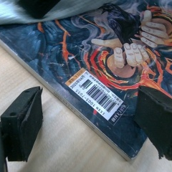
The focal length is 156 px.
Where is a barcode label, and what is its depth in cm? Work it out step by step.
Pixel: (97, 94)
Edge pixels: (74, 75), (115, 111)
Size in pixels = √((115 - 74)² + (111 - 75)²) = 55 px
Actual size ≈ 4.1 cm
Depth = focal length · actual size / size in pixels = 156 · 4.1 / 55 = 11.6 cm
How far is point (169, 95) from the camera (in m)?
0.124
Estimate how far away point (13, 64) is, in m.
0.129
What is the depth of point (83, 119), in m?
0.109
